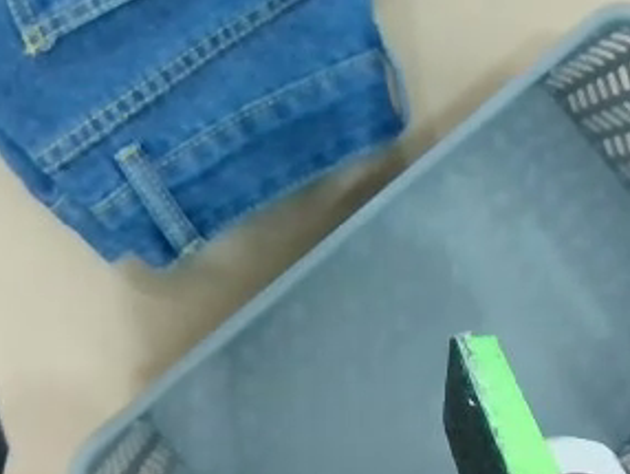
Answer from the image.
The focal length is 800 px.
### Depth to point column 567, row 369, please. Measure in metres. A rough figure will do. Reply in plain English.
It's 0.42 m away.

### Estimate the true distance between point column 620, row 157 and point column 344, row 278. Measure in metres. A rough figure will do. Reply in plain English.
Somewhere around 0.16 m.

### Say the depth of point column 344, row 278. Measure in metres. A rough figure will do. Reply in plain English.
The camera is 0.41 m from point column 344, row 278.

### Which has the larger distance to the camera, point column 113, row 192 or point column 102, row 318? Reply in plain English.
Point column 102, row 318 is further.

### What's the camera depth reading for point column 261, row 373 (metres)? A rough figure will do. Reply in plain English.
Maybe 0.41 m.

